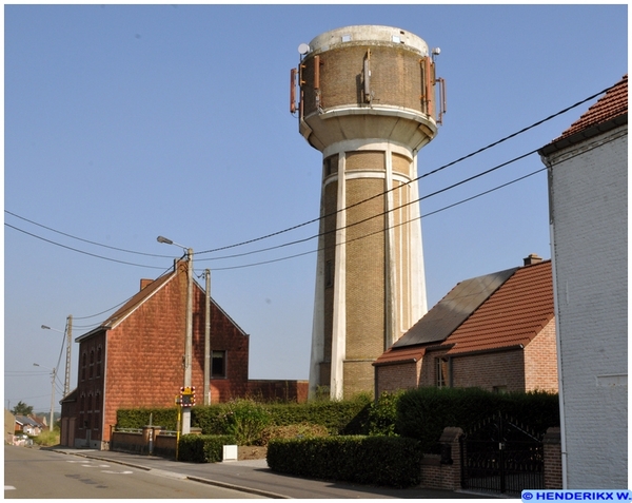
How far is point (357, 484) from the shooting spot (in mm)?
20969

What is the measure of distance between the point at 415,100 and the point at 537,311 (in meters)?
16.0

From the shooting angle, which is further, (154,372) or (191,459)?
(154,372)

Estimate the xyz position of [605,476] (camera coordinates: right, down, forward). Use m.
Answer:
(5.52, 4.29, 15.94)

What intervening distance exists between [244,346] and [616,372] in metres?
35.8

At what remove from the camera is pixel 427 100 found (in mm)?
40031

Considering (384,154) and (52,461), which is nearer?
(52,461)

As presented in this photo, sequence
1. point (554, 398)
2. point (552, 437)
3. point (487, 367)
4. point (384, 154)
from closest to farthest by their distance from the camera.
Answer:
point (552, 437) → point (554, 398) → point (487, 367) → point (384, 154)

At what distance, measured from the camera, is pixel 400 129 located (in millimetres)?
39719

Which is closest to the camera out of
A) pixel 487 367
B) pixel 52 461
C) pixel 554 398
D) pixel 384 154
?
pixel 554 398

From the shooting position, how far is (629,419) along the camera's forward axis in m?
15.5

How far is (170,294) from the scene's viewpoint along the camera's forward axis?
48281 mm

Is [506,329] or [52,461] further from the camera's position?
[52,461]

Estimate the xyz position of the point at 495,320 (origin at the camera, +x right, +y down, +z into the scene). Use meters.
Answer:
(6.15, 2.34, 28.56)

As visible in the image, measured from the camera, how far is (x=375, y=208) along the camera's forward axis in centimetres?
3903

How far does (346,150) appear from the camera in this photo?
39.8 metres

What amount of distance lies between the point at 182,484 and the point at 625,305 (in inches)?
479

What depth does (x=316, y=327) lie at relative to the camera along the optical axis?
3966cm

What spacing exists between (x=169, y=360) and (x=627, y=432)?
1372 inches

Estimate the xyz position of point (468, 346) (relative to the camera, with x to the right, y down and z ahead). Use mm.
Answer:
(5144, 3204, 28203)

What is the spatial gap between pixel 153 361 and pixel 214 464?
1865 centimetres

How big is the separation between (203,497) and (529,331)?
39.0 ft

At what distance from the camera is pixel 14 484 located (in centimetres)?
2077
